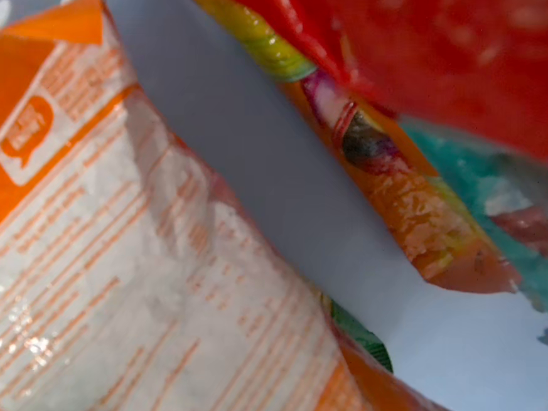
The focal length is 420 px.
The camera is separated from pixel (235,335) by 0.075 meters.
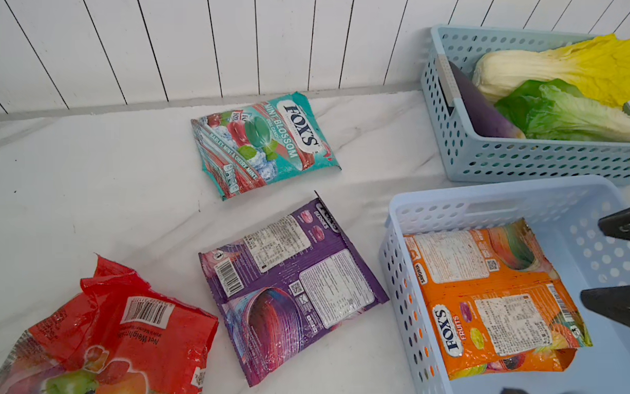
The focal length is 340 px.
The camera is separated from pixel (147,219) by 0.381 meters.
